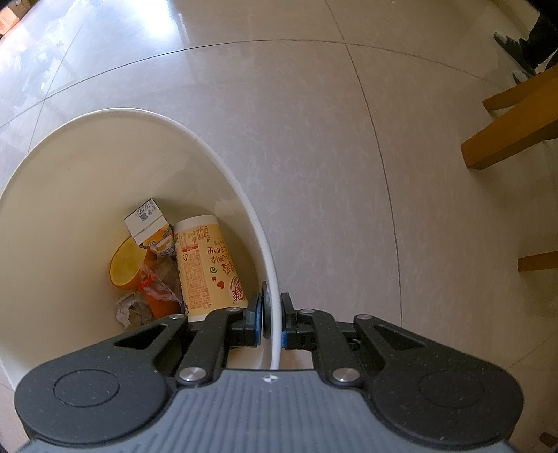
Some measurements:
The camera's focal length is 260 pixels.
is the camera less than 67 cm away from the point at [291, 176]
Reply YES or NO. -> YES.
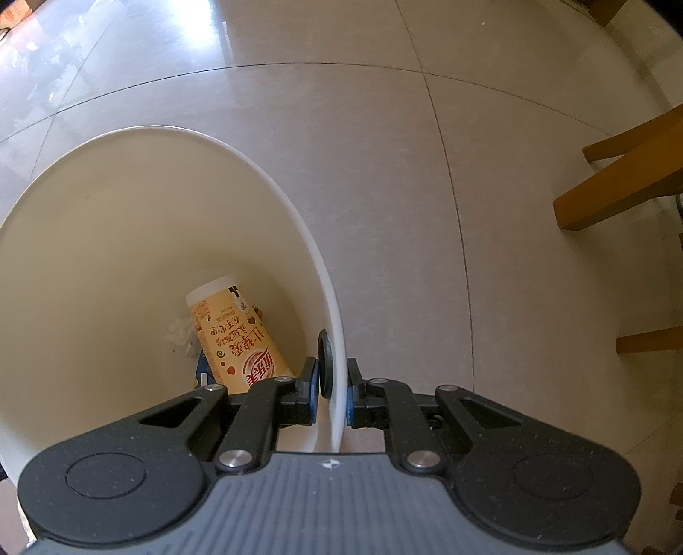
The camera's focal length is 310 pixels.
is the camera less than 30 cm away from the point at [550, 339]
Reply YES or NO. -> NO.
